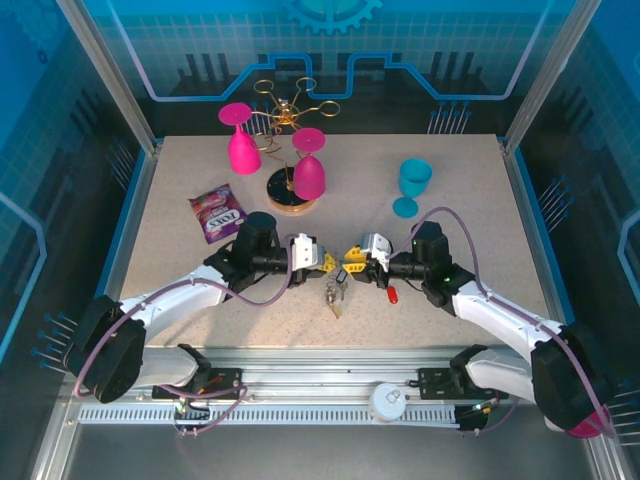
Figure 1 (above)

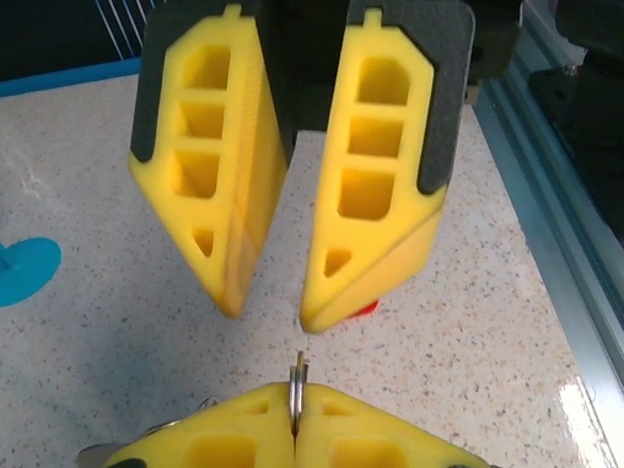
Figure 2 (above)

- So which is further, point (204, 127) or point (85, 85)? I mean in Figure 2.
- Point (85, 85).
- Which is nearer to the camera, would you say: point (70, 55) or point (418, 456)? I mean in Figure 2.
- Point (418, 456).
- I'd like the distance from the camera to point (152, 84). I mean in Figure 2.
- ~0.105 m.
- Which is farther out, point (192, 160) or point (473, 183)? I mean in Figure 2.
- Point (473, 183).
